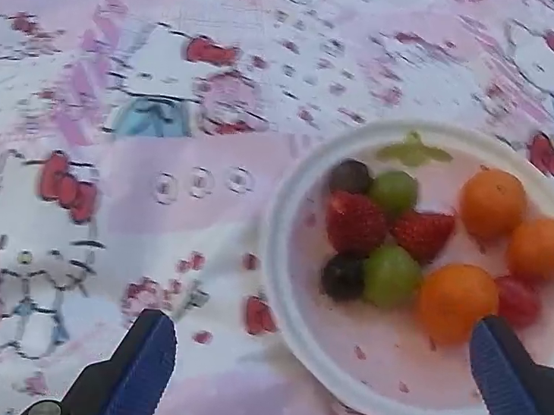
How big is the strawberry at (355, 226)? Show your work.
Real span ~ 3.2 cm
Endpoints: (352, 254), (360, 195)
Apparent span = sqrt((360 - 352)**2 + (254 - 195)**2) = 60 px
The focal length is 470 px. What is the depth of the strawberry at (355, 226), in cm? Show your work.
Depth = focal length * real span / apparent span = 470 * 3.2 / 60 = 25.1 cm
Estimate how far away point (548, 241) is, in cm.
24.1
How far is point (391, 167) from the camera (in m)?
0.300
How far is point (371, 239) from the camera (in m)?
0.250
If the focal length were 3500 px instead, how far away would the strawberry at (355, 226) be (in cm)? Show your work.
Depth = focal length * real span / apparent span = 3500 * 3.2 / 60 = 186.7 cm
